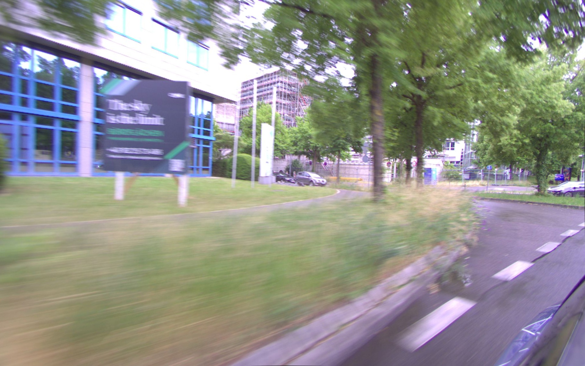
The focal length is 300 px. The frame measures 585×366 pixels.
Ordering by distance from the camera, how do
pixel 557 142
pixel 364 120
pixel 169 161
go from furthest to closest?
pixel 557 142, pixel 169 161, pixel 364 120

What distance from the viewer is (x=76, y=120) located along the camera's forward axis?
17.4 metres

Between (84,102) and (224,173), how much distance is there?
14242 millimetres

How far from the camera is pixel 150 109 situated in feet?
32.9

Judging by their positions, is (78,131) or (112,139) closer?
(112,139)

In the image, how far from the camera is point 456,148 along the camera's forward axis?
64383 millimetres

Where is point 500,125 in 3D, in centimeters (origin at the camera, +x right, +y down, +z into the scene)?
(990, -242, 1411)

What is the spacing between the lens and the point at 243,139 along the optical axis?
37.1 meters

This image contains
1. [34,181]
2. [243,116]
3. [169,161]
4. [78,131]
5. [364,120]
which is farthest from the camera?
[243,116]

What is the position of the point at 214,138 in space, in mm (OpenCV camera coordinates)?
(-6561, -3442, 26676)

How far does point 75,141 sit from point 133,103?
10495mm

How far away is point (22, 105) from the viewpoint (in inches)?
607

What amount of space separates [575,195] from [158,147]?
26.7m

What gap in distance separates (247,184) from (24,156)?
1228cm

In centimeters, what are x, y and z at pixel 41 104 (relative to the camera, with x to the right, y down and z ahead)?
(-1307, -381, 1602)

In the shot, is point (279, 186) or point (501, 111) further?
point (279, 186)

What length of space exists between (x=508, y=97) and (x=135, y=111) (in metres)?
14.8

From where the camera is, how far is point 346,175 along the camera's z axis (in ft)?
164

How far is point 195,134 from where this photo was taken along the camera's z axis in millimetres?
24805

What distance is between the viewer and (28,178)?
41.7ft

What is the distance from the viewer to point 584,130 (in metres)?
17.4

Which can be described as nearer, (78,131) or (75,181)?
(75,181)

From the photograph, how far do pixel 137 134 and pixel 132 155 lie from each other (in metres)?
0.67
